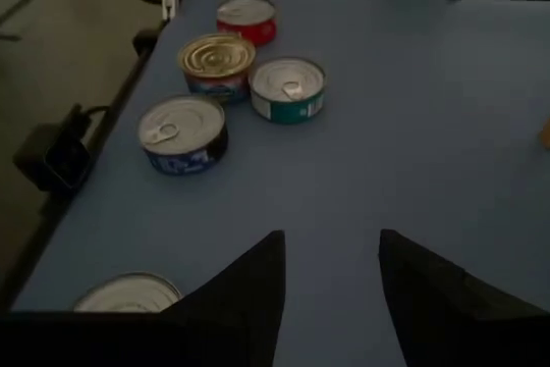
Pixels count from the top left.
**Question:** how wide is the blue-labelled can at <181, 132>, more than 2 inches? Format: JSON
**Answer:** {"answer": true}

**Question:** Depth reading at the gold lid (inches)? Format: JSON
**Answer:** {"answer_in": 15}

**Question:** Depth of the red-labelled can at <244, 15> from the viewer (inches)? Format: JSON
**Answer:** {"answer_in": 18}

